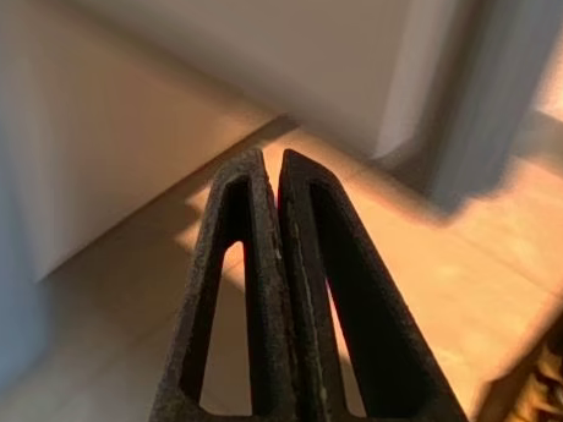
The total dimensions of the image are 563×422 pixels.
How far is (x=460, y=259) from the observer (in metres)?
1.527

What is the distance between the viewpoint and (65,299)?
1.345m

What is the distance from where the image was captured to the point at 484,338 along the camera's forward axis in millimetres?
1418

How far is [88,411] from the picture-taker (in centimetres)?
122.0

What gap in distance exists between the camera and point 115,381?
126.1 centimetres

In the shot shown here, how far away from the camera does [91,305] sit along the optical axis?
134.4 cm

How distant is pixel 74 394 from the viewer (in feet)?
4.052

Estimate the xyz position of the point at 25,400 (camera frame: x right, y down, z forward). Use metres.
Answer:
(-0.406, 0.298, 1.216)

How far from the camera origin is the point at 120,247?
1435mm

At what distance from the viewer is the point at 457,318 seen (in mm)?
1439
